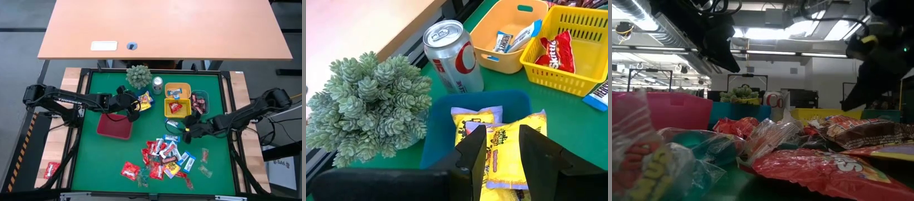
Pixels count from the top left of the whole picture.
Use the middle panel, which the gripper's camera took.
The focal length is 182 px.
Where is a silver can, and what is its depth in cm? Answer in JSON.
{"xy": [452, 56], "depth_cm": 22.4}
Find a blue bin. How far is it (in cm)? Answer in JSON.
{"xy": [438, 120], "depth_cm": 24.2}
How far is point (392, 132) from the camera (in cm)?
19.0
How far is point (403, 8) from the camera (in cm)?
51.3
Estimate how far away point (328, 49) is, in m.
0.47
